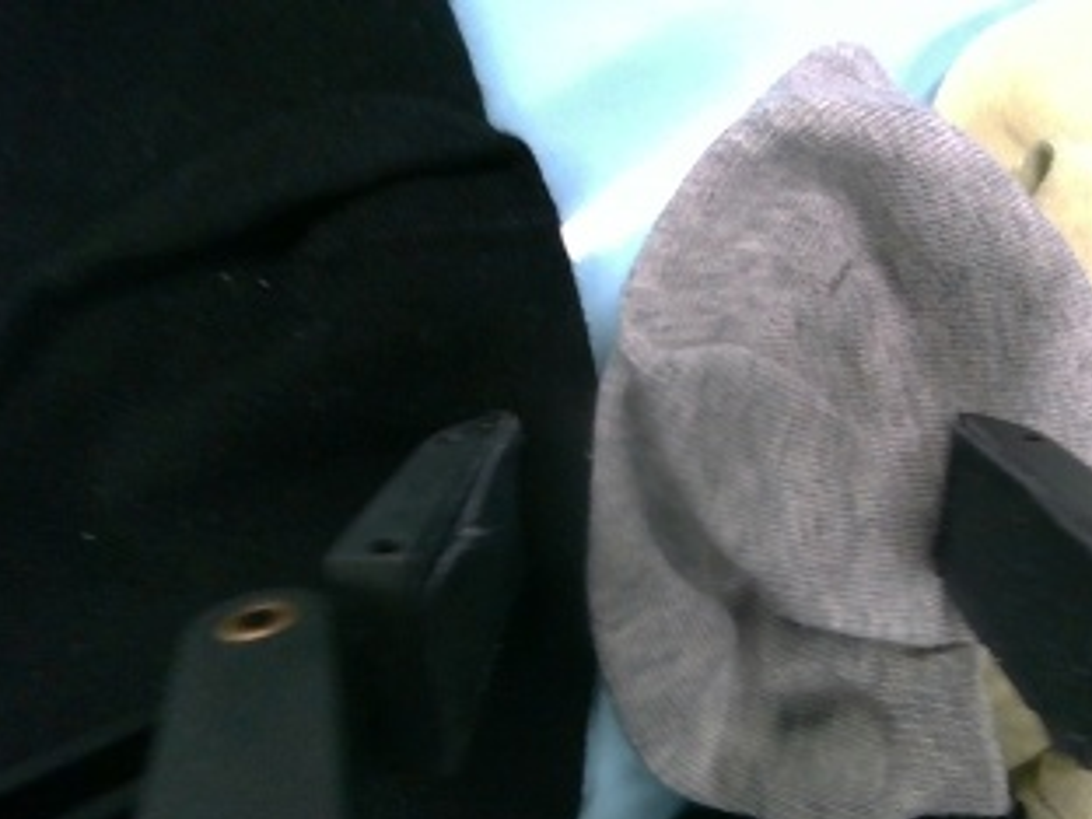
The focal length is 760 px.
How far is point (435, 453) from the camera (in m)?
0.084
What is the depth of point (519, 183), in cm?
9.9
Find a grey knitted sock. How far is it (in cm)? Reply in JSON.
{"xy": [862, 299], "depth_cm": 8.6}
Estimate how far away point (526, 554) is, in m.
0.094
